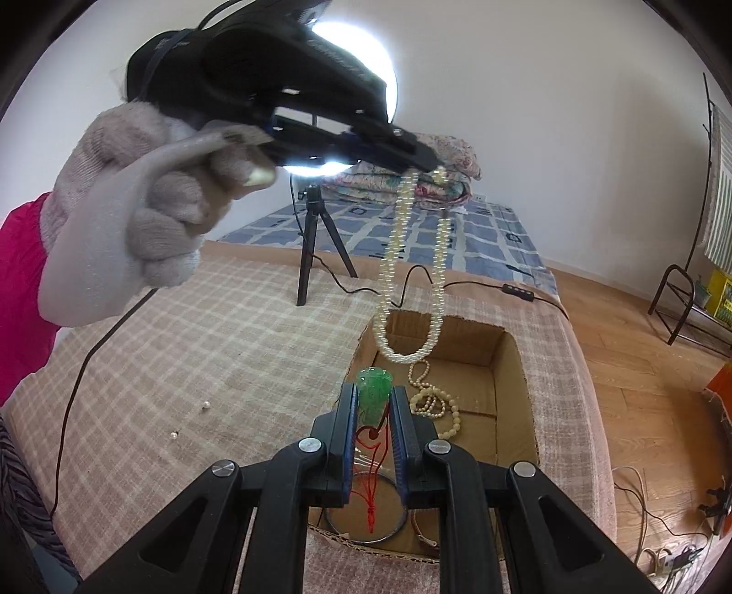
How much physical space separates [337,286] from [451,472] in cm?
47.2

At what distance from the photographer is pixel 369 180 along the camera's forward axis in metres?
1.092

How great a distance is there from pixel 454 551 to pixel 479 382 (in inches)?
12.11

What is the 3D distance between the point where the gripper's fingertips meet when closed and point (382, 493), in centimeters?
14.7

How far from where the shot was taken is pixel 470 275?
569mm

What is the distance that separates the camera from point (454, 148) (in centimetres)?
89.5

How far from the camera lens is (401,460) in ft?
0.244

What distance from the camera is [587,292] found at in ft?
4.071

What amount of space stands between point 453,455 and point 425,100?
167.6 cm

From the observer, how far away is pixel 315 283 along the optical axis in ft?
1.730

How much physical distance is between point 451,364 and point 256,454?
256 millimetres

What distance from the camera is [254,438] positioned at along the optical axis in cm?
26.1

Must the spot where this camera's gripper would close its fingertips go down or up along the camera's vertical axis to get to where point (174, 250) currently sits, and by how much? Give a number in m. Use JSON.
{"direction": "up", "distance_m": 0.065}

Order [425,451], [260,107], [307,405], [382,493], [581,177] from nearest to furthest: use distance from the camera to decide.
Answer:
[425,451]
[260,107]
[382,493]
[307,405]
[581,177]

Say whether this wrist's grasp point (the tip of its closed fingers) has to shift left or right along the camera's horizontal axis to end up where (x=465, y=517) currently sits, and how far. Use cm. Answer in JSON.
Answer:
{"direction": "right", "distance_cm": 2.0}

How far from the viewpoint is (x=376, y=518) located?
19.5cm

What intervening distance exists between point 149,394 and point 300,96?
388 millimetres

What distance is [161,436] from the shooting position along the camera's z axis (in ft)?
0.796

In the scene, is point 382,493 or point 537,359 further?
point 537,359

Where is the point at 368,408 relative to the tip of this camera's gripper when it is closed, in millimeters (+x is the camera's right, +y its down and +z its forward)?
(-1, 2, -12)

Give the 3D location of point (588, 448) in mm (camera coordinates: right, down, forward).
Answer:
(251, 149, 222)

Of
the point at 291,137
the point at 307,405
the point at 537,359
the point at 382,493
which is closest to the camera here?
the point at 291,137

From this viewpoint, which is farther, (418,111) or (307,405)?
(418,111)

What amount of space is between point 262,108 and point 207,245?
0.729 meters

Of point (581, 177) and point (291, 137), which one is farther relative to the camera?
point (581, 177)

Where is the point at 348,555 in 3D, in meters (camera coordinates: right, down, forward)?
(-0.016, 0.196, 0.171)

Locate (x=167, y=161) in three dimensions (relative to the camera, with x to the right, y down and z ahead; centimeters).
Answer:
(-7.7, -6.0, 7.5)
